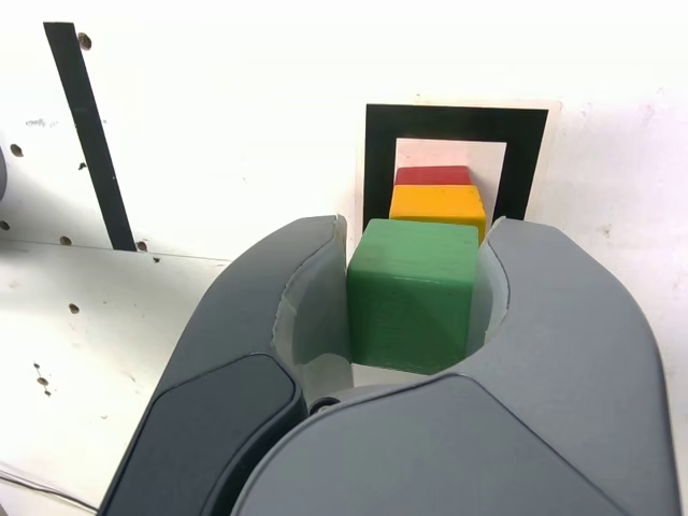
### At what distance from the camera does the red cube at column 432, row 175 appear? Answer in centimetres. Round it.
about 23 centimeters

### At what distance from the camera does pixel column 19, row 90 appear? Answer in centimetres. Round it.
about 27 centimeters

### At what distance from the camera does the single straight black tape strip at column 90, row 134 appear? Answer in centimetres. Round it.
about 27 centimeters

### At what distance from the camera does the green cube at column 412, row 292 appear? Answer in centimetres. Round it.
about 12 centimeters

